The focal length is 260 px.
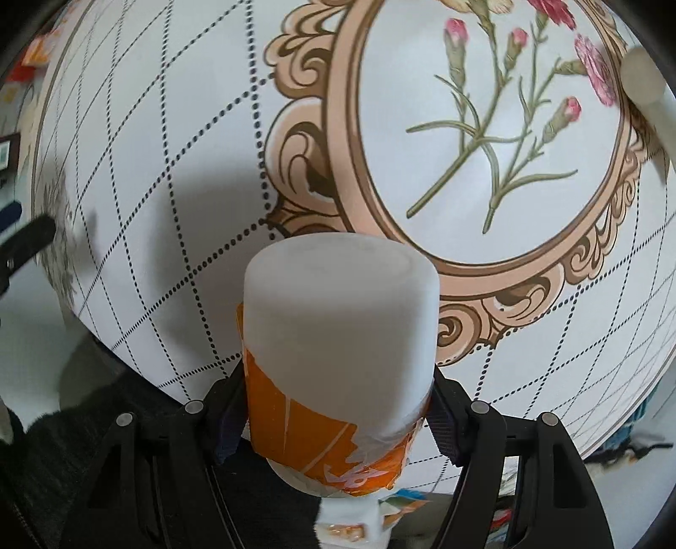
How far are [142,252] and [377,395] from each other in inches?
7.70

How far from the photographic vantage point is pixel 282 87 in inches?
3.97

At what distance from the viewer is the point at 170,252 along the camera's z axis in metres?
0.16

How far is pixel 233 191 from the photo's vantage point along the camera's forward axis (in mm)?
130

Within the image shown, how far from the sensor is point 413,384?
74 mm

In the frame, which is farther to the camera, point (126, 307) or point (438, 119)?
point (126, 307)

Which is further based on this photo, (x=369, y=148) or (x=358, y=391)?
(x=369, y=148)

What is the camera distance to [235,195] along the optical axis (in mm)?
130

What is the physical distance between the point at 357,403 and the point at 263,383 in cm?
3.0

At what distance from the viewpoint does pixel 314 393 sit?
0.07 meters

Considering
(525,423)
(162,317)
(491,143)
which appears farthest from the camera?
(162,317)

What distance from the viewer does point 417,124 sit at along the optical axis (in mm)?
98

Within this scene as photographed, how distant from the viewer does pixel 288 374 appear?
0.07 meters

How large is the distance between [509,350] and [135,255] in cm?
28.5

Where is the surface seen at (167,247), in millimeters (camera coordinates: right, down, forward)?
(-118, -25, 154)

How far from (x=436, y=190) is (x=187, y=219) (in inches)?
5.69

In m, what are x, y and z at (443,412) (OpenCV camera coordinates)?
(0.036, 0.044, 0.074)
